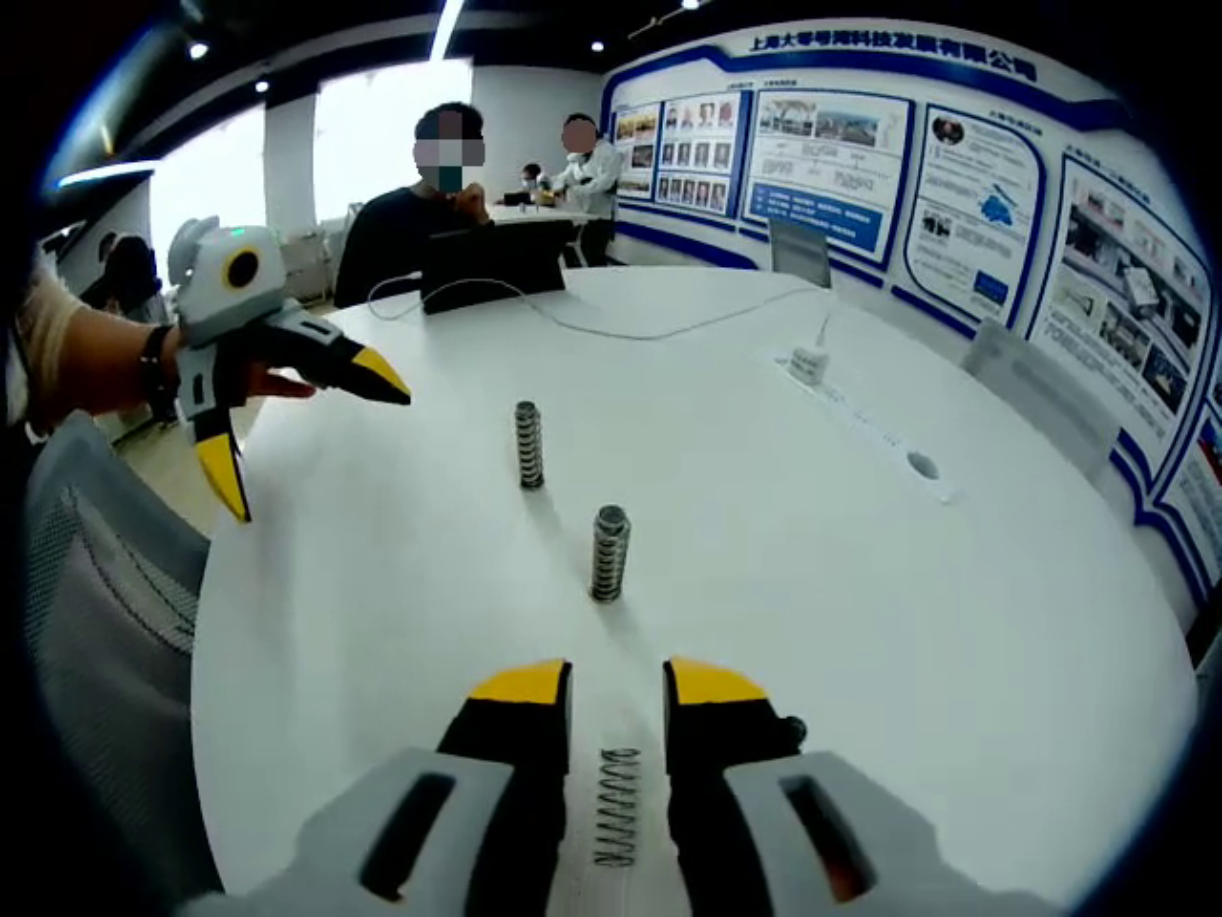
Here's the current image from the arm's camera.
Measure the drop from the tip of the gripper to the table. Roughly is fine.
The drop is 5 cm.
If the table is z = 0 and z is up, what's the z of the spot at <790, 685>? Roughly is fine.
Its height is 0 cm.
